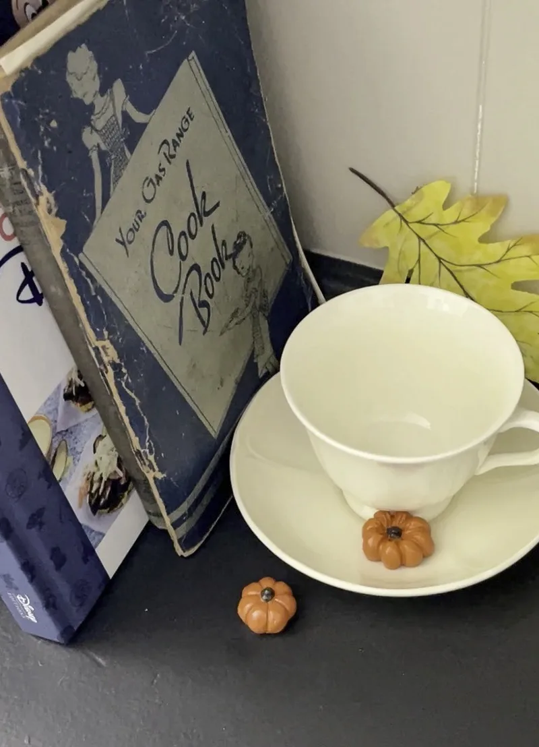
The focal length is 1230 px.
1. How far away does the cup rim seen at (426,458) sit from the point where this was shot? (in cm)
Somewhere near 44.7 cm.
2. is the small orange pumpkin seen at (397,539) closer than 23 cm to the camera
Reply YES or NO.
NO
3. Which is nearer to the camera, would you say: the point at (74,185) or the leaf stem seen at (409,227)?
It's the point at (74,185).
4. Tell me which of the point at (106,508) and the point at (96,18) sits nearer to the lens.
The point at (96,18).
